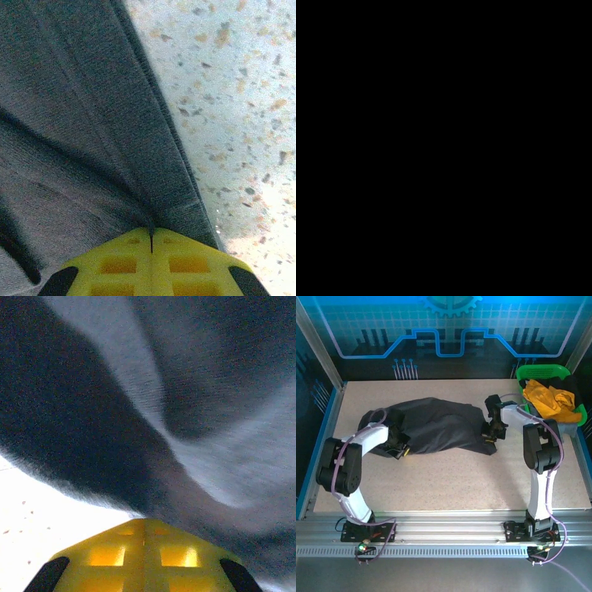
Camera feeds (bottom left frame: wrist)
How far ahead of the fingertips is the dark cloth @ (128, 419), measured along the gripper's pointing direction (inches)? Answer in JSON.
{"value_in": 1.1}
